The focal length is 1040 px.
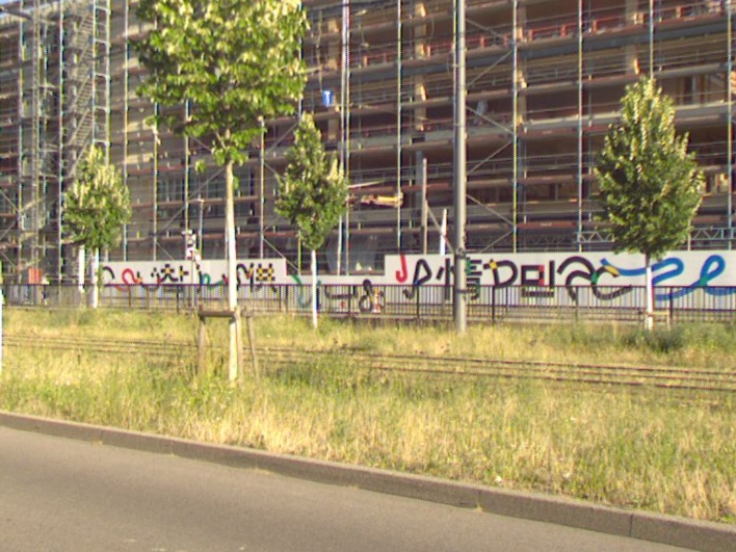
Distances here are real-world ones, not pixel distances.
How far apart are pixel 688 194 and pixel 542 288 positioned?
36.0 feet

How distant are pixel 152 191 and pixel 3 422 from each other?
54.1 meters

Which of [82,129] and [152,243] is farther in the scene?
[82,129]

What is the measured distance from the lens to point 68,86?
64234 mm

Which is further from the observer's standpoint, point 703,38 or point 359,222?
point 359,222

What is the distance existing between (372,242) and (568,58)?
1298 cm

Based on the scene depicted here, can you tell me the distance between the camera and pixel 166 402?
11060 mm

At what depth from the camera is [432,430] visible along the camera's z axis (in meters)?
9.20

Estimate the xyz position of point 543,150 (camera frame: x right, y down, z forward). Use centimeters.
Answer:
(858, -605, 5247)

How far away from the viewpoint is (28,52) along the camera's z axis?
69896mm

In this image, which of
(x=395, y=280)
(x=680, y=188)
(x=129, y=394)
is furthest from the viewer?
(x=395, y=280)

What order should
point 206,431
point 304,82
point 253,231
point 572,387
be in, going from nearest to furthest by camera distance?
point 206,431
point 304,82
point 572,387
point 253,231

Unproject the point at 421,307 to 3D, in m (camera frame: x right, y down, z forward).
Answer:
(2.16, 1.26, 44.13)

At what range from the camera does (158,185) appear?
6651 centimetres

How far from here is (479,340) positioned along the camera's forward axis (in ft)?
81.3

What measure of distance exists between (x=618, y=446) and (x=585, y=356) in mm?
14845

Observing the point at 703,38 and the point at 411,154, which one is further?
the point at 411,154

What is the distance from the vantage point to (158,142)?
61.4m

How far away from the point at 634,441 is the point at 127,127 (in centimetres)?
5914

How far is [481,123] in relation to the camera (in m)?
52.3

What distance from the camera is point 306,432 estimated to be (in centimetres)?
902

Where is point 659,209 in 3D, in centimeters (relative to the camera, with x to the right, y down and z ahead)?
(661, -148, 2453)

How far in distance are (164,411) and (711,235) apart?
37.4 m
